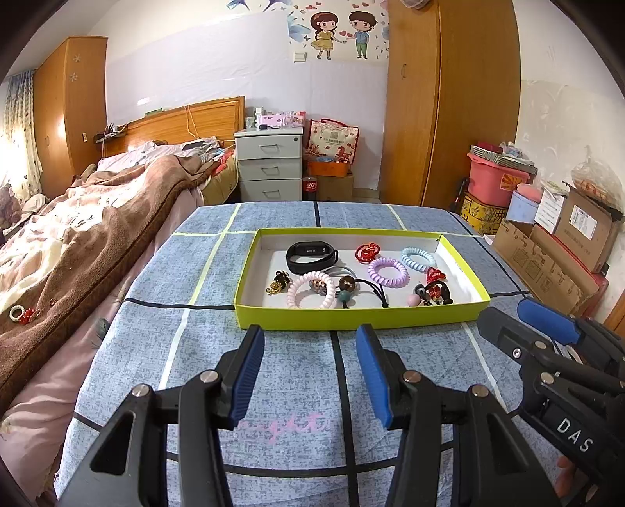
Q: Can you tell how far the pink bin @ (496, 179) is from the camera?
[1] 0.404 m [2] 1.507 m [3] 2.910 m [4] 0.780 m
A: [4]
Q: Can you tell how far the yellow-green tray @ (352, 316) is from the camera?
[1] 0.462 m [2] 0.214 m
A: [2]
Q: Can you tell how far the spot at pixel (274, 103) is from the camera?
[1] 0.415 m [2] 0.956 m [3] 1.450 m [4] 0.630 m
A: [3]
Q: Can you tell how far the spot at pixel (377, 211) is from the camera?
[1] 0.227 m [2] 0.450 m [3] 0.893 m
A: [2]
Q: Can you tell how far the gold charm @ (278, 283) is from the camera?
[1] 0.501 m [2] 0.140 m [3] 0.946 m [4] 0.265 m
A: [4]
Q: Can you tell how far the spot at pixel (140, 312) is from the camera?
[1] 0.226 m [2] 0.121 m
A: [1]
